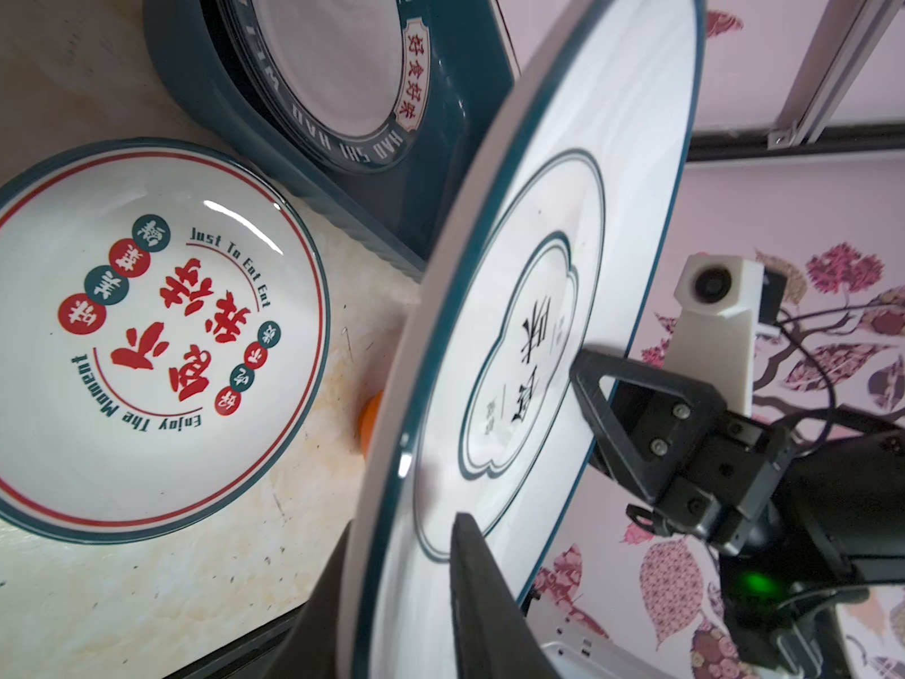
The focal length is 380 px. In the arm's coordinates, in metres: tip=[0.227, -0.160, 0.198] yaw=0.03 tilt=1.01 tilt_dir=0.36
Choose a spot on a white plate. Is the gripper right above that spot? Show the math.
White plate: at (125, 329)
Going straight down, the gripper lands at: (99, 393)
Error right in the image: about 0.015 m
Error up in the image: about 0.030 m
Image right, in the arm's axes = (cos(yaw), sin(yaw)) = (cos(0.03), sin(0.03)) = (1.000, 0.030)
Image up, in the arm's axes = (-sin(yaw), cos(yaw)) = (-0.030, 1.000)
Move = error right * image right + error up * image up = 0.015 * (1.000, 0.030) + 0.030 * (-0.030, 1.000) = (0.014, 0.030) m
Goal = tip + move = (0.227, -0.160) + (0.014, 0.030) = (0.241, -0.130) m
Distance to move = sqrt(0.014^2 + 0.030^2) = 0.033 m
Lined up (within 0.02 m)? 0.033 >= 0.02, so no
